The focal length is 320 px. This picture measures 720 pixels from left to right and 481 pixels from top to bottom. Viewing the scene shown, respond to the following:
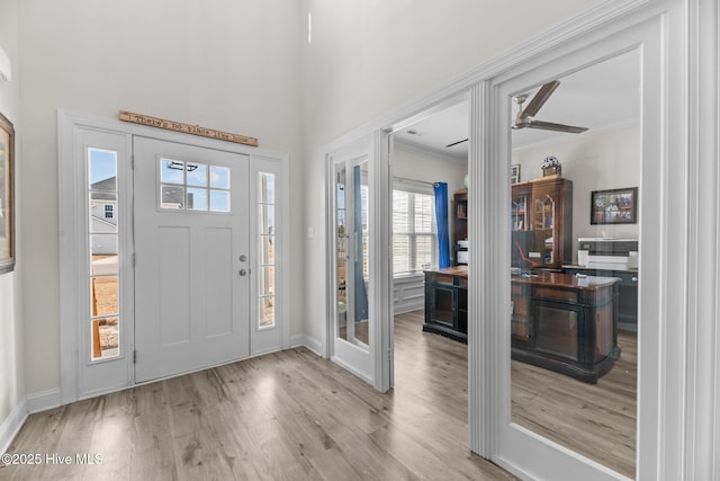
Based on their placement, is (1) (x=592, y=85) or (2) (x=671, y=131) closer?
(2) (x=671, y=131)

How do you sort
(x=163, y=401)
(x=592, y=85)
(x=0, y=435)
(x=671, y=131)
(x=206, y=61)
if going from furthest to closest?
1. (x=206, y=61)
2. (x=163, y=401)
3. (x=0, y=435)
4. (x=592, y=85)
5. (x=671, y=131)

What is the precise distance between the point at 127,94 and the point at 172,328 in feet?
6.84

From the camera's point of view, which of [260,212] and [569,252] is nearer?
[569,252]

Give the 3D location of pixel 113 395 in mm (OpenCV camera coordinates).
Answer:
(-1996, 1255, 2562)

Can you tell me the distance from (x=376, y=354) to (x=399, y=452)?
2.71ft

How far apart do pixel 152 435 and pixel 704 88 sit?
129 inches

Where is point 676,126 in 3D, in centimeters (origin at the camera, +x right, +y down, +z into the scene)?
(120, -43, 120)

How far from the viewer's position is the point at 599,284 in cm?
157

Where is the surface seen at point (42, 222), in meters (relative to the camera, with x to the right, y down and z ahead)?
(-2.36, -0.13, 2.35)

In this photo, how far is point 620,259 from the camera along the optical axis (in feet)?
4.74

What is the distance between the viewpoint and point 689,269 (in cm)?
116

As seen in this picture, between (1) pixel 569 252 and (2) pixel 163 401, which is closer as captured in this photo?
(1) pixel 569 252

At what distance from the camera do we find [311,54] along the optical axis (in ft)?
11.5

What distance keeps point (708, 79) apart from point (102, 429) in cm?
361

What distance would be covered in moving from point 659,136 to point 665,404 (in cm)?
104

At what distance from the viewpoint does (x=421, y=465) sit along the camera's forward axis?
1763 mm

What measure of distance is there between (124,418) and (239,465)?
1.10m

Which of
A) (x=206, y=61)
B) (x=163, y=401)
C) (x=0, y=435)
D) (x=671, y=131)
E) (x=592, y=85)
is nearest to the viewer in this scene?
(x=671, y=131)

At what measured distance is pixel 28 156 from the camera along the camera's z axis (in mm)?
2305

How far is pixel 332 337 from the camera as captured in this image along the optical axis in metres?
3.29

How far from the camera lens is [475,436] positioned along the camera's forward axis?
1.86 m

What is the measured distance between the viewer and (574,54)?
148 cm
